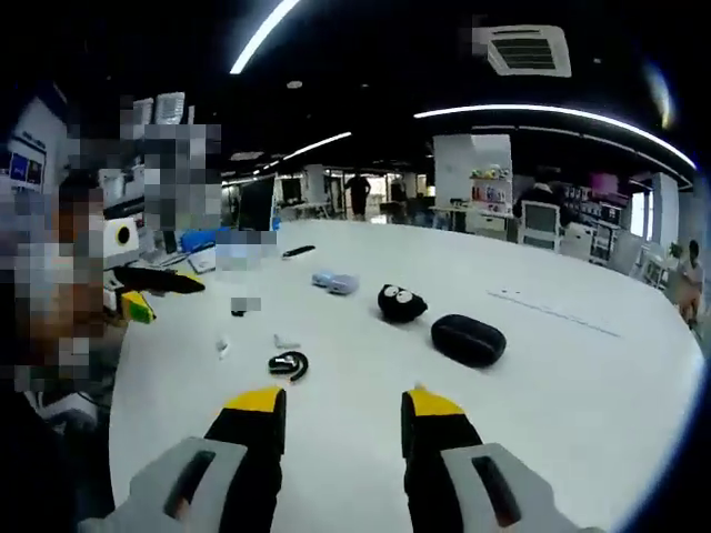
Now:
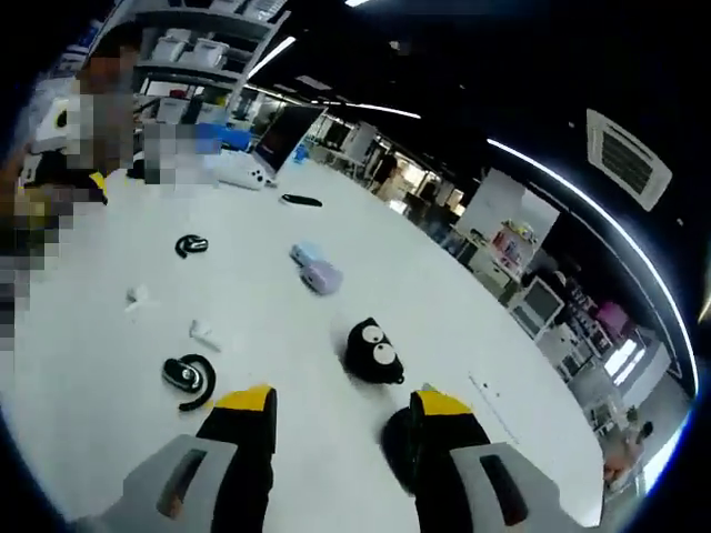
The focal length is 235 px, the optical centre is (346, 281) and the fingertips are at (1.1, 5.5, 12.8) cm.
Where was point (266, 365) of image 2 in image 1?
[332, 340]
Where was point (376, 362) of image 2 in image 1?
[401, 303]
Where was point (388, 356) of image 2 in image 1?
[407, 297]
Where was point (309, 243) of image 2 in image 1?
[322, 270]
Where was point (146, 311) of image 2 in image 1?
[234, 350]
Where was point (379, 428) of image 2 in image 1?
[429, 339]
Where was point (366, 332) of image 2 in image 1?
[386, 292]
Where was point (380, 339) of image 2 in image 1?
[397, 291]
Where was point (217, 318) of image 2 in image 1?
[287, 330]
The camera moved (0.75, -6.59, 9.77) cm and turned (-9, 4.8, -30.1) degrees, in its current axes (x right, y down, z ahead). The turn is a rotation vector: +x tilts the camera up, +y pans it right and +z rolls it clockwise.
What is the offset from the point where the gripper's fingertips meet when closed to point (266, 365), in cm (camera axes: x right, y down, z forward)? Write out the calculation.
In image 1: (332, 340)
Lens distortion: too large to triangulate
Estimated depth ≈ 18.2 cm
Right of the camera ≈ -6.8 cm
Down from the camera ≈ 7.2 cm
From the fingertips = (right, down, depth) - fingertips = (-6.8, 7.2, 18.2) - (1.1, 5.5, 12.8) = (-7.9, 1.7, 5.4) cm
Would closing now pinch that exact spot? no
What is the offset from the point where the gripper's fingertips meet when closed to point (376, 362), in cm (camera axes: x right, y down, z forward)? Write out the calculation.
In image 1: (401, 303)
Lens distortion: small
With the camera's turn undone = (401, 303) rotated by (9, -4.8, 30.1) degrees = (372, 287)
Parallax in y = 287 - 362 = -75 px
Pixels from centre = 287 - 281 = 6 px
Depth = (focal length · move down - pixels from centre · move ahead) / parallax = (235 · (-6.59) - 6 · 9.77) / (-75) = (-1548.65 - 58.62) / (-75) = -1607.27 / (-75) = 21.4 cm
Right of the camera ≈ 2.8 cm
Down from the camera ≈ 7.8 cm
From the fingertips = (right, down, depth) - fingertips = (2.8, 7.8, 21.4) - (1.1, 5.5, 12.8) = (1.7, 2.3, 8.6) cm
Would closing now pinch that exact spot? no
